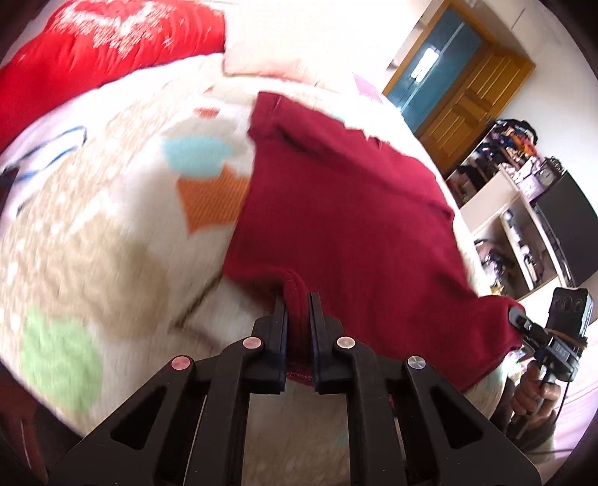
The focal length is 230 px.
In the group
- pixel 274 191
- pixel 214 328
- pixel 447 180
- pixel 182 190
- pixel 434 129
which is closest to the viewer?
pixel 214 328

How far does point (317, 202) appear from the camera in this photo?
259mm

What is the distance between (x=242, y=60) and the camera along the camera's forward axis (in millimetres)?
386

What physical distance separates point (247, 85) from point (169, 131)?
0.26 metres

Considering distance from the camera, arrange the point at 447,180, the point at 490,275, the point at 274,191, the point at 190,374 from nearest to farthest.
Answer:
the point at 190,374 < the point at 274,191 < the point at 490,275 < the point at 447,180

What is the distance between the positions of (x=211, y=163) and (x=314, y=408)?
26.6cm

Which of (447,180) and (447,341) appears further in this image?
(447,180)

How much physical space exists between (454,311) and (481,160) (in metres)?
2.24

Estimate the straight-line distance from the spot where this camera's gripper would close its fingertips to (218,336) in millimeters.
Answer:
66

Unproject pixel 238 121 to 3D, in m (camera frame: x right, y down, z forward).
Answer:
(-0.090, -0.195, 0.320)

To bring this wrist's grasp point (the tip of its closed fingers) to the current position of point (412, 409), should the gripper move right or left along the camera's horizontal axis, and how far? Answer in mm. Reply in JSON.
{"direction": "right", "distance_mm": 35}

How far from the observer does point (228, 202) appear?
8.66 inches

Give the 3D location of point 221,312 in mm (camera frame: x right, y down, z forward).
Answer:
(-55, 50, 161)

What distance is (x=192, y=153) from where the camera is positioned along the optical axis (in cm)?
24.6

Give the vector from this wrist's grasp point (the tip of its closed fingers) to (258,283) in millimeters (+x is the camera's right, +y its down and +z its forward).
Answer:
(-29, -5, 47)

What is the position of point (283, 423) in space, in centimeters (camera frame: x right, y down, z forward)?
(-0.8, 12.6, 12.7)

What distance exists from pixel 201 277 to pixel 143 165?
0.15 m

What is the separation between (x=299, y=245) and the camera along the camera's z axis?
21.6 centimetres

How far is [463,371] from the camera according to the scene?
0.18 metres

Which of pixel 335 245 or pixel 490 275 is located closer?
pixel 335 245

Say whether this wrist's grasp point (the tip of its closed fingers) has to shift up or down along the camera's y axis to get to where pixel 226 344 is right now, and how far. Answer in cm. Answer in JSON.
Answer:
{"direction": "down", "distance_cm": 3.6}

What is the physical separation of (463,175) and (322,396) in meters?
2.48

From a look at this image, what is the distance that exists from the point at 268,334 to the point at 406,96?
348.3 centimetres

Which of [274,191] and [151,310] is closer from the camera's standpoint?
[151,310]

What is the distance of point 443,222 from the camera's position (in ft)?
1.17

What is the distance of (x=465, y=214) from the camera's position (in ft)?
4.79

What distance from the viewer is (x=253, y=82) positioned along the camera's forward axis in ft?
1.38
